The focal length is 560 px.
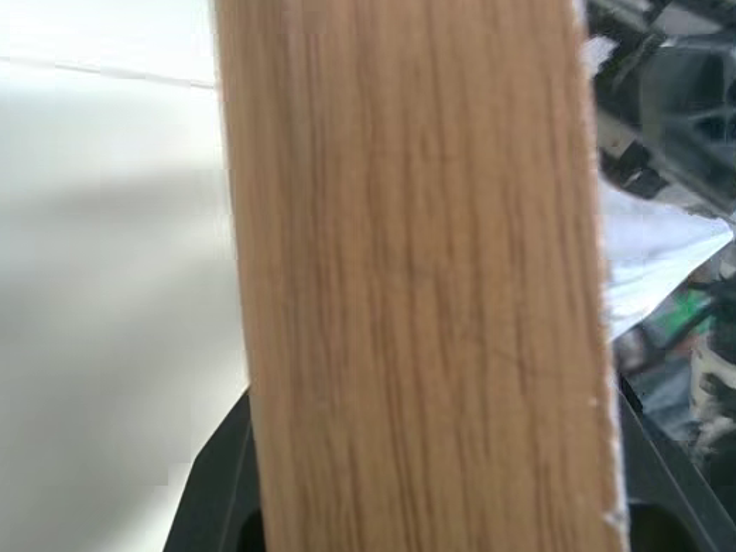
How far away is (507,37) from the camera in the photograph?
5.5 centimetres

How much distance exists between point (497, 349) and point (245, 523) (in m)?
0.036

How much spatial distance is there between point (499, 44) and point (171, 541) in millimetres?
66

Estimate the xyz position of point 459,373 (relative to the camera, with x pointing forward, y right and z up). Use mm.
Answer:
(56, 9, -10)

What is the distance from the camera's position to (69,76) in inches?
14.21

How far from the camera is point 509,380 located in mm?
56

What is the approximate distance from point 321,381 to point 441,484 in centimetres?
1.6

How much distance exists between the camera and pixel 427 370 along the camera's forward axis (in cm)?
5.6

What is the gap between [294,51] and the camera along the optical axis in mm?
58

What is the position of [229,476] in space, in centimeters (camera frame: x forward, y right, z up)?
(7.0, -1.8, -2.6)

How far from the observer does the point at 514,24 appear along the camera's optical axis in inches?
2.18

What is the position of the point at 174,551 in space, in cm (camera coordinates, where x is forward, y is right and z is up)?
(6.3, -2.2, -3.2)

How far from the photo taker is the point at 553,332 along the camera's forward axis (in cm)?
5.6

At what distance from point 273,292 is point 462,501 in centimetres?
2.9

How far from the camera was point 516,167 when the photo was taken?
0.056 m

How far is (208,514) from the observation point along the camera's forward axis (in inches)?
2.60
